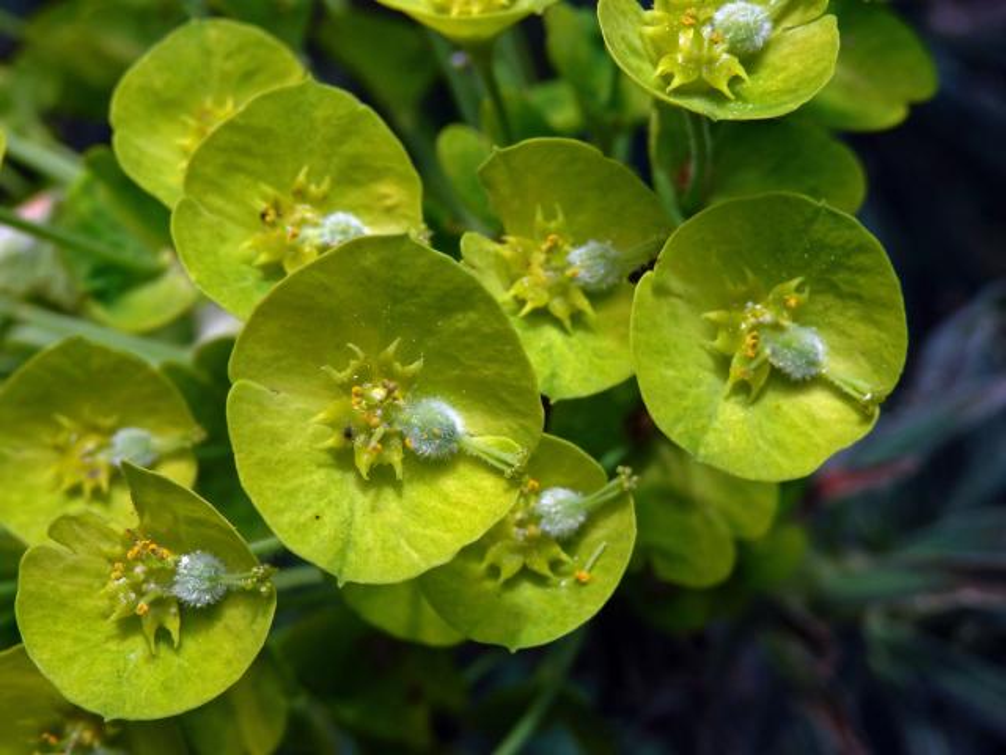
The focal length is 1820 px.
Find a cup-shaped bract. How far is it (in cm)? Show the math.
Position in the image: (367, 400)
Endpoints: (373, 582), (389, 236)
Size in the image = √((389 - 373)² + (582 - 236)²) = 346 px
Real size ≈ 2.2 cm
Depth = focal length × real size / size in the image = 1820 × 2.2 / 346 = 11.6 cm
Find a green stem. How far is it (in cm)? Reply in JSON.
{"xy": [698, 162], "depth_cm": 12.5}
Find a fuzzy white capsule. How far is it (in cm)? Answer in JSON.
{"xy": [335, 230], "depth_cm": 12.5}
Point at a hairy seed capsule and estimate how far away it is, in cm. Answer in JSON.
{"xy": [431, 428], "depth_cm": 11.7}
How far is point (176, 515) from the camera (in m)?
0.117
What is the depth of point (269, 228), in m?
0.125
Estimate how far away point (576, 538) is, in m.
0.121
